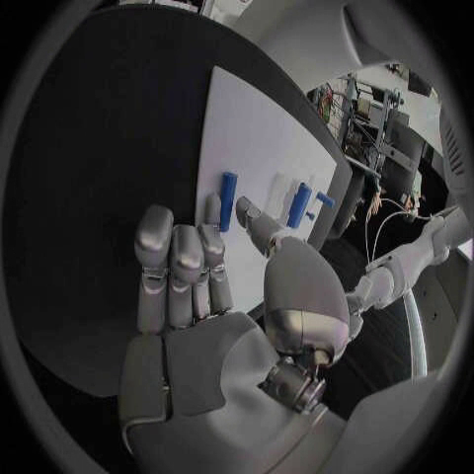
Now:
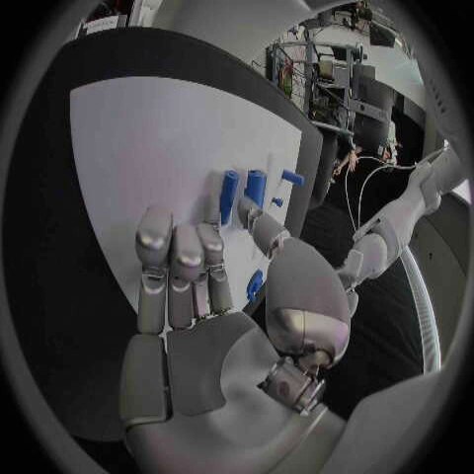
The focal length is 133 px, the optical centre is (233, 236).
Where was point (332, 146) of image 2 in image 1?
[359, 184]
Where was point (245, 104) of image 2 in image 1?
[305, 131]
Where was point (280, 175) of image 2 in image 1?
[316, 195]
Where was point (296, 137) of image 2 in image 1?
[331, 165]
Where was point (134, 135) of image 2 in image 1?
[244, 123]
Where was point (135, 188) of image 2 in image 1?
[234, 159]
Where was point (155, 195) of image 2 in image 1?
[243, 171]
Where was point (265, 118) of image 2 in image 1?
[314, 145]
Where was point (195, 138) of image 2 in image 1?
[274, 144]
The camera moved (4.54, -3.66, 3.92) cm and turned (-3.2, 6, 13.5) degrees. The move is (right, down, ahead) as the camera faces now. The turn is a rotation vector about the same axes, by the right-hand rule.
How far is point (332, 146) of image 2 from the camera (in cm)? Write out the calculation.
Match in image 1: (359, 184)
Lens distortion: too large to triangulate
Estimated depth ≈ 97.1 cm
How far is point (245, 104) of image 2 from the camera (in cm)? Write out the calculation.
Match in image 1: (305, 131)
Lens distortion: too large to triangulate
Estimated depth ≈ 12.1 cm
